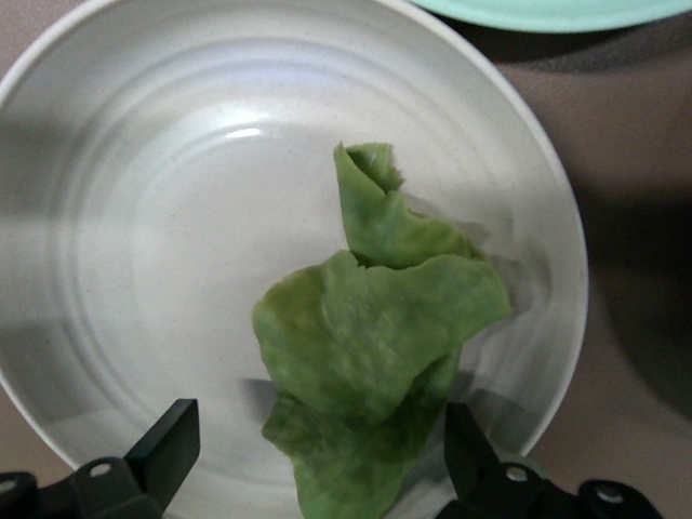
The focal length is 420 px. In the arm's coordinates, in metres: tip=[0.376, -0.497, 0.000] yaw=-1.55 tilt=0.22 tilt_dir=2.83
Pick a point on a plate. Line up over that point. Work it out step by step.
Plate: at (171, 130)
Going straight down, the gripper lands at: (323, 422)
Gap right in the image ≈ -0.048 m
Gap up in the image ≈ 0.110 m
Image right, in the arm's axes = (cos(yaw), sin(yaw)) = (cos(-1.55), sin(-1.55)) = (0.021, -1.000)
Image up, in the arm's axes = (-sin(yaw), cos(yaw)) = (1.000, 0.021)
Move = gap right * image right + gap up * image up = -0.048 * (0.021, -1.000) + 0.110 * (1.000, 0.021) = (0.109, 0.050) m
New position = tip + move = (0.376, -0.497) + (0.109, 0.050) = (0.485, -0.447) m
Distance to move = sqrt(0.109^2 + 0.050^2) = 0.120 m
Lined up before the move (within 0.02 m)? 0.120 >= 0.02, so no
